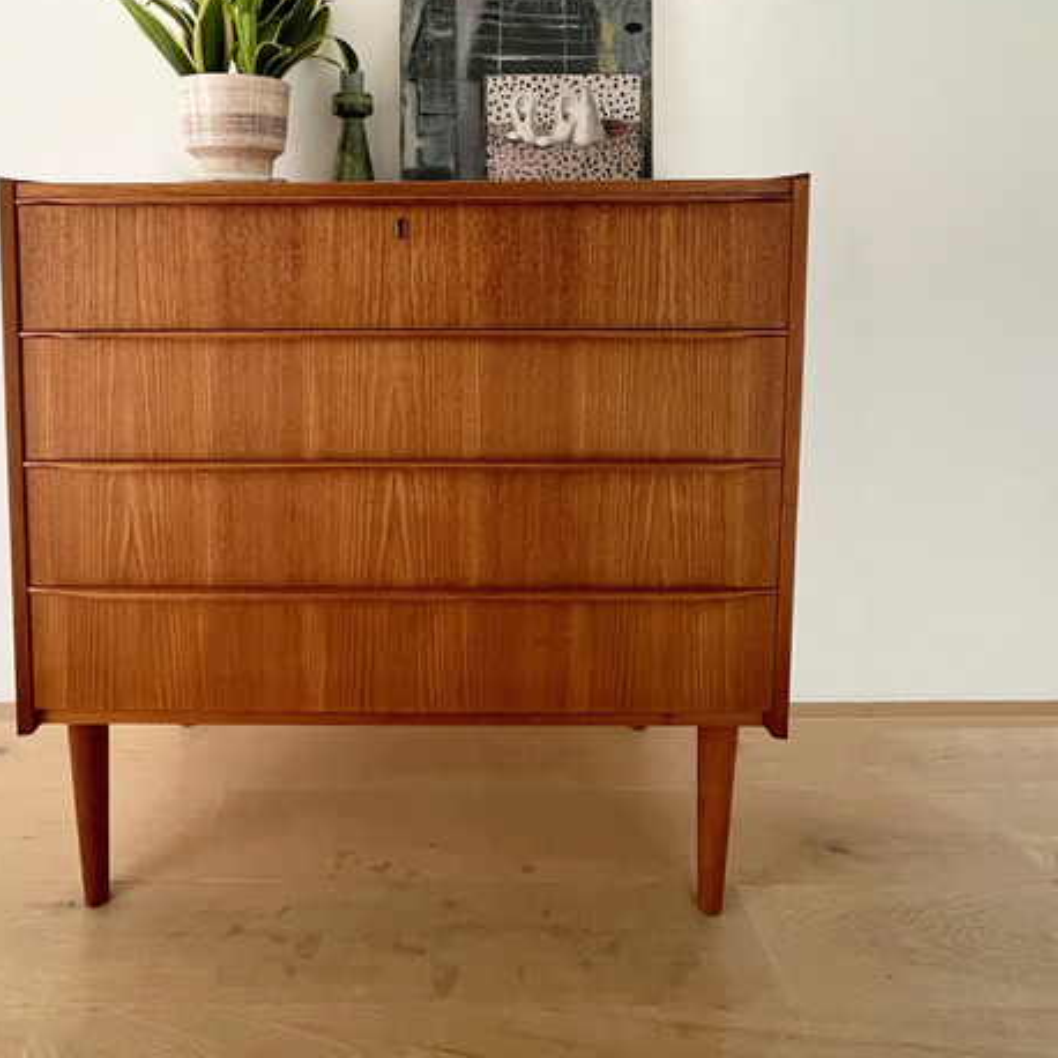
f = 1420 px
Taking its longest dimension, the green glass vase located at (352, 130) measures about thirteen centimetres.
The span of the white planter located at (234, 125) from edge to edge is thirteen centimetres.
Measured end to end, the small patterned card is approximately eighteen centimetres.
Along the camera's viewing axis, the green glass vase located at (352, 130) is one hundred sixty-six centimetres out.
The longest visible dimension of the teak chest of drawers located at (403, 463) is seventy-four centimetres.
